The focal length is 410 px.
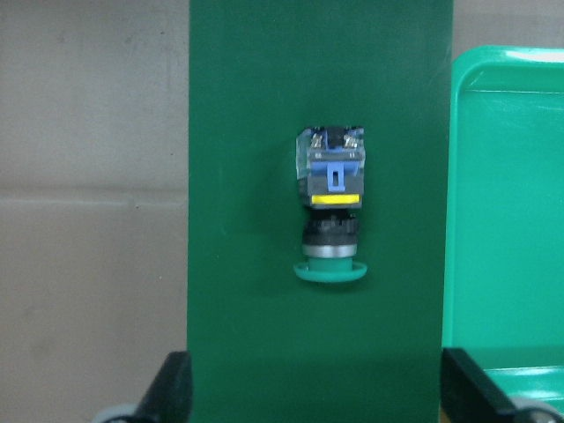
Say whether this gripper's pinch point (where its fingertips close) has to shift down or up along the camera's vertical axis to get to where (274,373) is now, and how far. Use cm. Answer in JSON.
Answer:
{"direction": "down", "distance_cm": 3.3}

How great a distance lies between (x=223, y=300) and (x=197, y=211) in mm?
50

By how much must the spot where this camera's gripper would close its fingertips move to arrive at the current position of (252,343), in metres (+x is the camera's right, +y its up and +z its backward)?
(-0.029, -0.015, -0.067)

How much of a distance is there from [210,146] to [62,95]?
5.31 inches

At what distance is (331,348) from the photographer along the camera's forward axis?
0.232 m

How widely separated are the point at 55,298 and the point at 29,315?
2.2 cm

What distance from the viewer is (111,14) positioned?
27.9cm

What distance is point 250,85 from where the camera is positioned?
220 millimetres

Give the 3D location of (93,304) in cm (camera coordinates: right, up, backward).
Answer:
(-13.4, -6.6, -29.0)

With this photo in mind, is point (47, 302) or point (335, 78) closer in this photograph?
point (335, 78)

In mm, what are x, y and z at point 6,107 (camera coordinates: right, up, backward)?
(-189, 71, -277)

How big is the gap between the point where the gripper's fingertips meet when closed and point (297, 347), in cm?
7.2

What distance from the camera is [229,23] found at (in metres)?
0.218

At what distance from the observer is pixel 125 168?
0.286 m

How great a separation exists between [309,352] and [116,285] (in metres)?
0.148

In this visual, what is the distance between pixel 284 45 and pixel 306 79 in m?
0.022

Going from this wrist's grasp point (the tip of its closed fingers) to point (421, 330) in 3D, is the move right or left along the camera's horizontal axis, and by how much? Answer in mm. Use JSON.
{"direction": "right", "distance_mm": 67}

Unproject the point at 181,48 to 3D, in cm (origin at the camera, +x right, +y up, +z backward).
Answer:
(-7.1, 11.3, -28.4)

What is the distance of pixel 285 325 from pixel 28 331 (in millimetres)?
191

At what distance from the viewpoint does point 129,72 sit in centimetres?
28.2

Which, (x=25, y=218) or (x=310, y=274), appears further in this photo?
(x=25, y=218)

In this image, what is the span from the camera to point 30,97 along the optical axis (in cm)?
27.8

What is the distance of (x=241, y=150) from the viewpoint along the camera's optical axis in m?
0.221

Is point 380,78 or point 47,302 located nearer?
point 380,78

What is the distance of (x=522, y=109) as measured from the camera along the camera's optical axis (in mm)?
306
